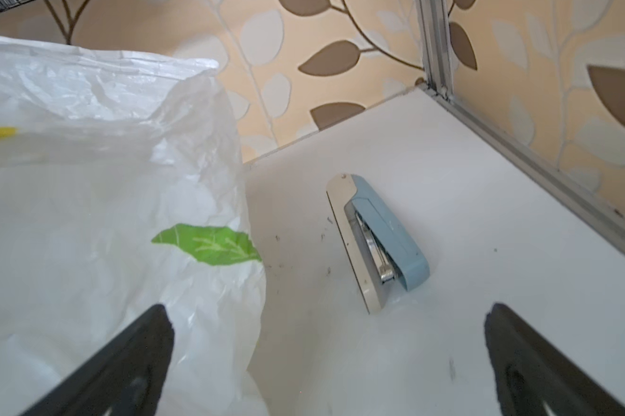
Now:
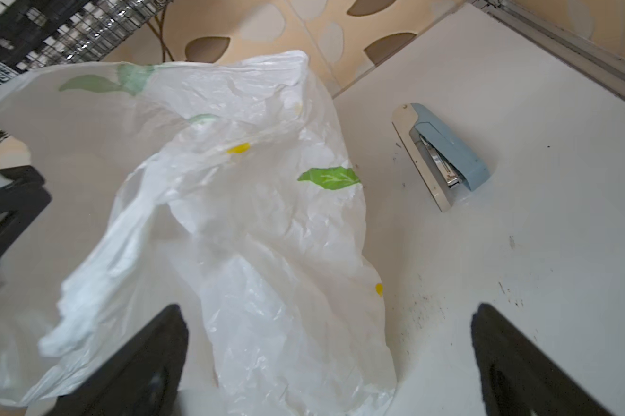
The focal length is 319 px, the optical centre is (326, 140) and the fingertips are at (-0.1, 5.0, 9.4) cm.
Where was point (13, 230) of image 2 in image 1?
out of view
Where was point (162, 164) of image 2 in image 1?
out of view
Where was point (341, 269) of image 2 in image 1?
[203, 403]
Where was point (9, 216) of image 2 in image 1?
out of view
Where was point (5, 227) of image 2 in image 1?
out of view
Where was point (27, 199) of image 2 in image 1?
out of view
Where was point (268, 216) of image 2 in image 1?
[72, 299]
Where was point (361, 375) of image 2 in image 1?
out of view
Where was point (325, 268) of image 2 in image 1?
[175, 401]
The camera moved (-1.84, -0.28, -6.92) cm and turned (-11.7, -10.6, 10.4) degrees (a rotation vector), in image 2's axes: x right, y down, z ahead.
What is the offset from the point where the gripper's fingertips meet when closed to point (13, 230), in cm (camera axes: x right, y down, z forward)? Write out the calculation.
In image 1: out of view, so can't triangulate
Depth ≈ 18.1 cm
Right of the camera ≈ -17.9 cm
Down from the camera ≈ 4.8 cm
From the fingertips = (right, down, depth) - fingertips = (-17.9, 4.8, 18.1) - (-0.1, 5.0, 9.4) = (-17.8, -0.2, 8.7) cm
Between the fingers? no
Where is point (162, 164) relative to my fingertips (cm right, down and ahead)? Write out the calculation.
In image 1: out of view, so can't triangulate
Depth ≈ 16.6 cm
Right of the camera ≈ -8.6 cm
Down from the camera ≈ 1.1 cm
From the fingertips = (right, down, depth) - fingertips = (-8.6, 1.1, 16.6) - (-0.1, 5.0, 9.4) = (-8.5, -3.9, 7.2) cm
Between the fingers? no
